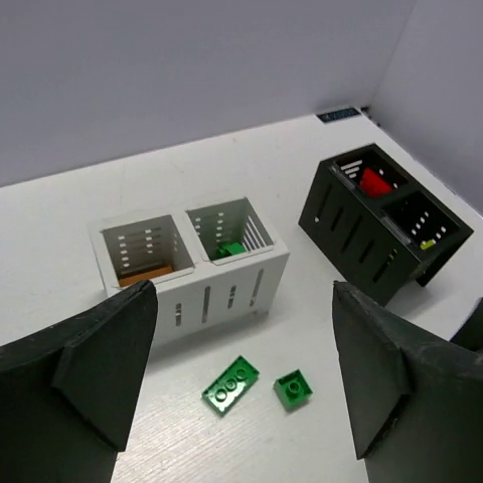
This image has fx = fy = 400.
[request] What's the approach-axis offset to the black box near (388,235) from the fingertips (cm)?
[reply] 22.8cm.
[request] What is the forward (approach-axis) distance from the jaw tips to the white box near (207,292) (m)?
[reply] 0.140m.
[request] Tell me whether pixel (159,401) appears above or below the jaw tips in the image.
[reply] Below.
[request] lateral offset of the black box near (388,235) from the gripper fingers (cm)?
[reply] 16.2cm right.
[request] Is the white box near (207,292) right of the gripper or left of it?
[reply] Left.
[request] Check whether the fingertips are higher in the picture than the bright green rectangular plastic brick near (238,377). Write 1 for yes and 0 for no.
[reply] 1.
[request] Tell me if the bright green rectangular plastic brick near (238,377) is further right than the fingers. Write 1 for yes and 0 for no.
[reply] 0
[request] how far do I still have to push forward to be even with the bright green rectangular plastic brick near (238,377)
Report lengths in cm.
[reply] 8.7cm.
